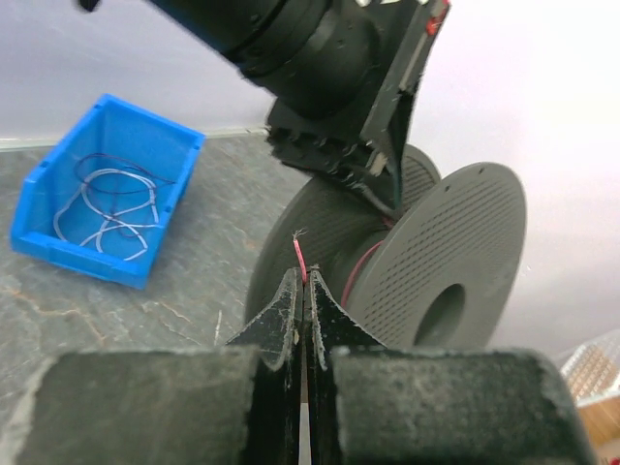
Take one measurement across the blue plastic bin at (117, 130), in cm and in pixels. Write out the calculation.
True span ≈ 15.5 cm
Edge pixels: (39, 163), (170, 217)
Apparent span = sqrt((170 - 39)^2 + (217 - 163)^2) = 142 px
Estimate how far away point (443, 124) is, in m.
0.666
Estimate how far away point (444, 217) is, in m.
0.187
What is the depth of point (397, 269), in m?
0.178
